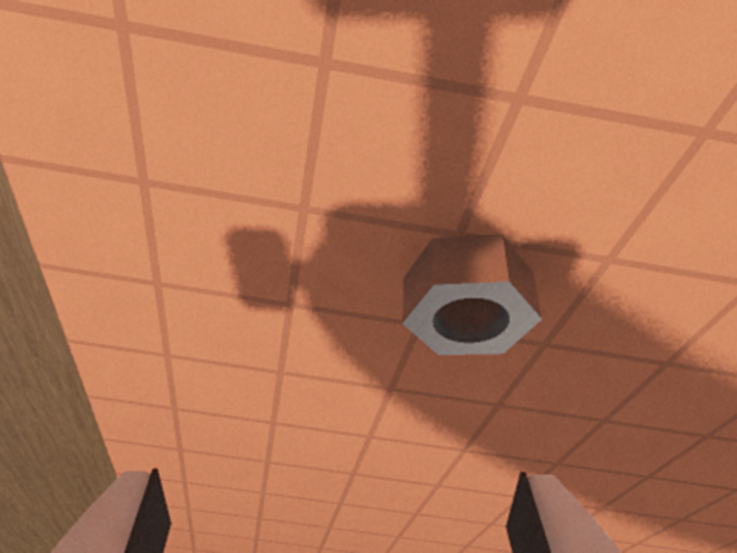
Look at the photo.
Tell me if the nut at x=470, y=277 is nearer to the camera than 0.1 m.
No

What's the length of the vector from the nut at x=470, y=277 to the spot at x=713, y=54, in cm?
8.2 cm

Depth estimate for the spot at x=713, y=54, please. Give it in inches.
5.6 in

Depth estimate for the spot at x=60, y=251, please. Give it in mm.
206 mm

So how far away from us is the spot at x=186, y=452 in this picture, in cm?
33.4 cm

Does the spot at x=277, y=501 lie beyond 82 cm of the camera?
No

